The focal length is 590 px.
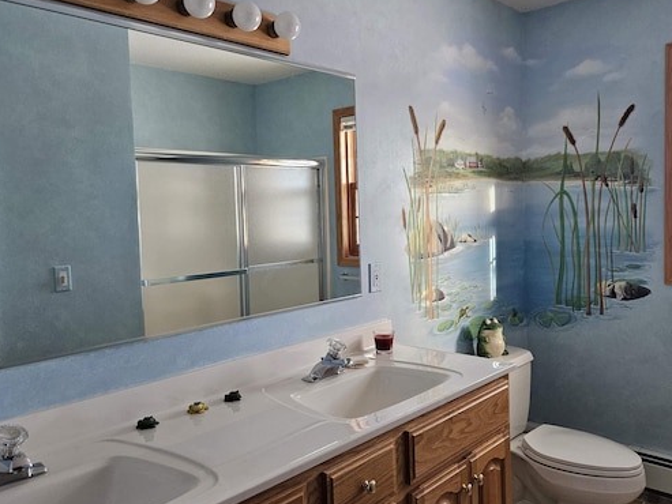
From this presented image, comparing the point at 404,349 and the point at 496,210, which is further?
the point at 496,210

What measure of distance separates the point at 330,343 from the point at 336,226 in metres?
0.44

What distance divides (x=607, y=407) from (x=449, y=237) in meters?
1.23

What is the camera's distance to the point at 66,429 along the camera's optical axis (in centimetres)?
146

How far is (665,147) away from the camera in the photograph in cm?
267

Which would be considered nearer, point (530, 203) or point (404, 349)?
point (404, 349)

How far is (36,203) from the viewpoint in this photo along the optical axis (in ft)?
4.66

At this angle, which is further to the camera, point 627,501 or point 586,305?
point 586,305

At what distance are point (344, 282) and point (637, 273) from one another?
154 centimetres

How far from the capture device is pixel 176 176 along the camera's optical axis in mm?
1695

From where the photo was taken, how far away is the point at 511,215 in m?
3.10

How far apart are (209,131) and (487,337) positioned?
64.6 inches

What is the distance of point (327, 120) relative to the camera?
2.12 meters

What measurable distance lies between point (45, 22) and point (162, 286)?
2.34ft

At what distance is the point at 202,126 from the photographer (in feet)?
5.77

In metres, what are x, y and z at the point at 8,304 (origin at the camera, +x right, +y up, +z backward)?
(-0.75, -0.12, -1.40)

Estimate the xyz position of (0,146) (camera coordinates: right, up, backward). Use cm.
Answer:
(-75, 24, -137)

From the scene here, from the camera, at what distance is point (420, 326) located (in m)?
2.55

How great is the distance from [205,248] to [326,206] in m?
0.53

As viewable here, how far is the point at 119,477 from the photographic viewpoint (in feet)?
4.35

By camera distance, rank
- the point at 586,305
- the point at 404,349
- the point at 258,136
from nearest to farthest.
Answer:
the point at 258,136
the point at 404,349
the point at 586,305

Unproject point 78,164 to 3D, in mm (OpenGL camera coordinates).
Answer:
(-631, 216, -1491)

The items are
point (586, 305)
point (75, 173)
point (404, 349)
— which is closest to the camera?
point (75, 173)
